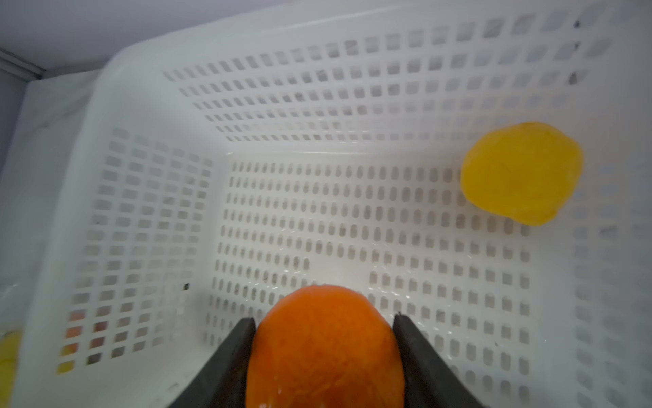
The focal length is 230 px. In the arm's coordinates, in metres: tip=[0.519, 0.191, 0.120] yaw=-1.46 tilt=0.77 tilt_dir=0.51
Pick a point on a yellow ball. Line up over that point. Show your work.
Yellow ball: pixel (522, 172)
Spot straight below the gripper: (319, 328)
Offset right in the picture ≈ 0.097 m
Offset up in the picture ≈ 0.067 m
Picture right, in the arm's axes = (cos(yaw), sin(yaw)) = (cos(-1.46), sin(-1.46)) = (0.111, -0.994)
Picture up, in the arm's axes = (-sin(yaw), cos(yaw)) = (0.994, 0.111)
Move = offset right × picture right + offset up × picture up = 0.097 × (0.111, -0.994) + 0.067 × (0.994, 0.111) = (0.077, -0.089) m
Target = tip + move = (0.519, 0.191) + (0.077, -0.089) = (0.596, 0.102) m
Distance to move = √(0.077² + (-0.089)²) = 0.118 m
Already lined up (within 0.02 m)? 0.118 ≥ 0.02, so no
